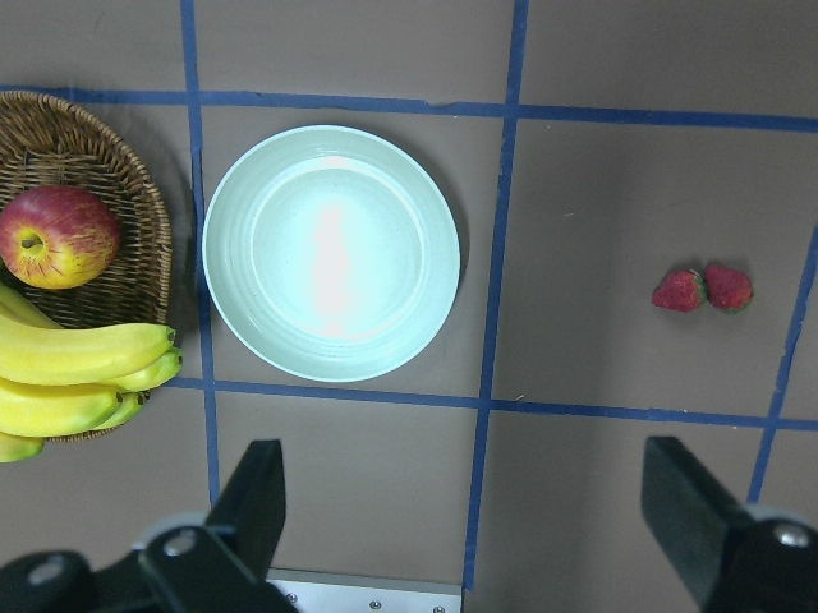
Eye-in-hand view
Width across the strawberry at [680, 293], please. Measure in cm.
=> 3.5 centimeters
Give the depth of the strawberry at [680, 293] relative to the camera. Measure in cm.
=> 44.6 centimeters
